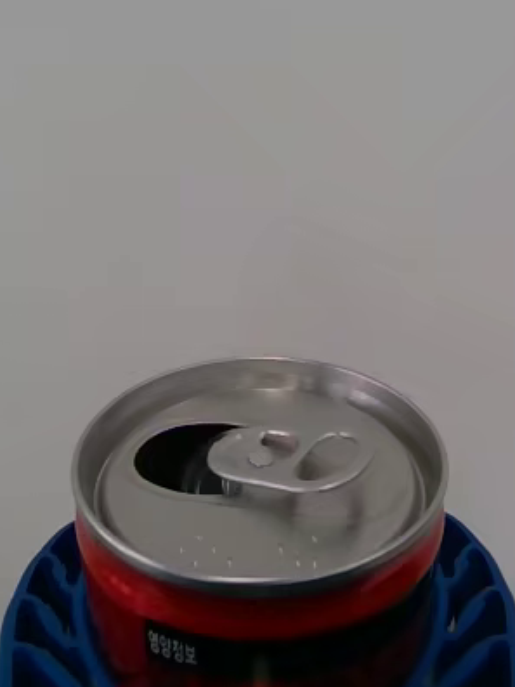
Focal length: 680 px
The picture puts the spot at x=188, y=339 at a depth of 20.8 cm.
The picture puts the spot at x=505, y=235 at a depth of 18.9 cm.
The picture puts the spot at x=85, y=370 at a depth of 21.4 cm.
